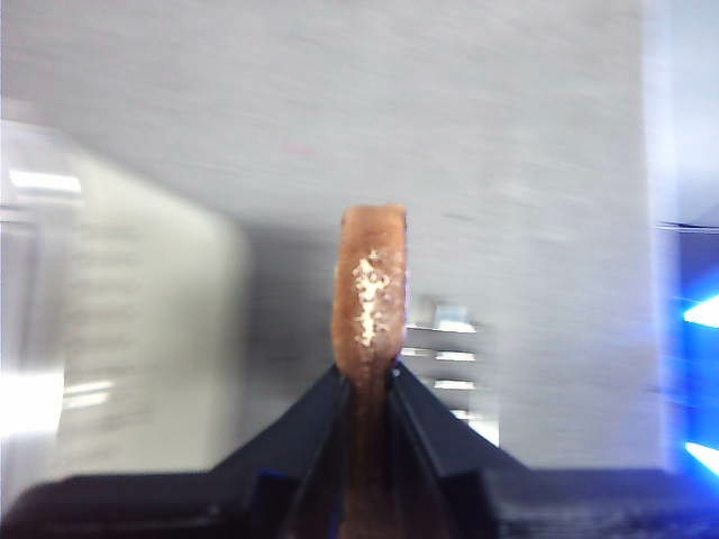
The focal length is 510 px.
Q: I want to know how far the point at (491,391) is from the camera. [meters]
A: Somewhere near 0.338 m.
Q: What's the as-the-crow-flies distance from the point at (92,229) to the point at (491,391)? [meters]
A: Somewhere around 0.252 m.
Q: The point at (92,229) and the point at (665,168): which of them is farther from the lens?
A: The point at (665,168) is more distant.
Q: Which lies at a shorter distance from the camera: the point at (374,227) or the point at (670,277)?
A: The point at (374,227), it seems.
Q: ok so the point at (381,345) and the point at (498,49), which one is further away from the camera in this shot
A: That would be the point at (498,49).
